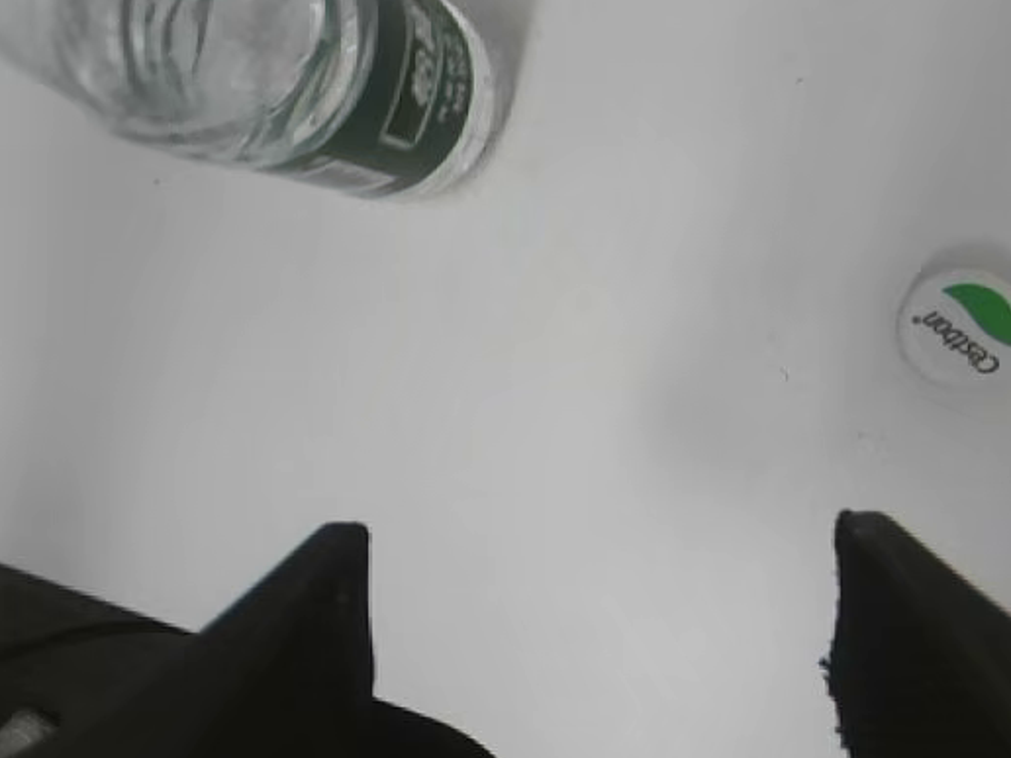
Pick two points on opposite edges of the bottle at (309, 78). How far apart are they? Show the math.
Actual size: about 10.7 cm
Opposite edges: (36, 78), (494, 78)
Apparent size = 494 - 36 = 458 px
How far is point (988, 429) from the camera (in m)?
0.25
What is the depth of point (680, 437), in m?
0.27
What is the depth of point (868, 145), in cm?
24.8
